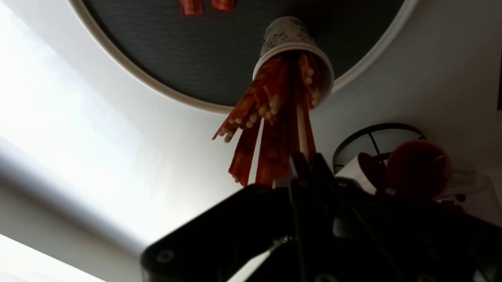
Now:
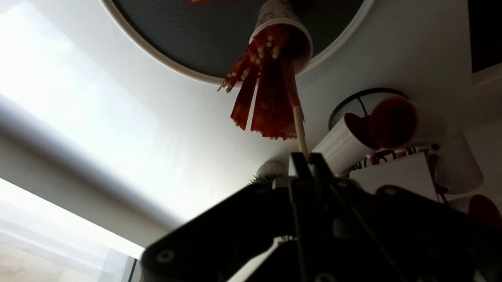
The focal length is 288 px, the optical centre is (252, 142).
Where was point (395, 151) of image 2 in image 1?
hidden
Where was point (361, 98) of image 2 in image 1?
[372, 133]
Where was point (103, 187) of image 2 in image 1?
[72, 214]
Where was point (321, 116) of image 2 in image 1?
[325, 150]
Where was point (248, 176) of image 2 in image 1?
hidden
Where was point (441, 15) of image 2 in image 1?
[472, 48]
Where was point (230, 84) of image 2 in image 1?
[230, 131]
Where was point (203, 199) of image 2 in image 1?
hidden
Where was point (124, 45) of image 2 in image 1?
[102, 59]
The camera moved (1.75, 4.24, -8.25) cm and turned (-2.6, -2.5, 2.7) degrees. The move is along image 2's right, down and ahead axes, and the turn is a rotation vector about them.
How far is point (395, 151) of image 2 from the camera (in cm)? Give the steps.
Same point in image 1: hidden, so can't triangulate
Estimated depth ~ 48.8 cm
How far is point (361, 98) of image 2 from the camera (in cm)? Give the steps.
Same point in image 1: (372, 133)
Lens distortion: small
Without the rotation = (372, 133) rotated by (2.6, 2.5, -2.7) degrees = (387, 114)
Parallax in x = 387 - 361 = 26 px
Pixels from centre = 387 - 252 = 135 px
Depth = (focal length * move right - pixels from centre * move ahead) / parallax = (288 * 1.75 - 135 * (-8.25)) / 26 = (504 - (-1113.75)) / 26 = 1617.75 / 26 = 62.2 cm
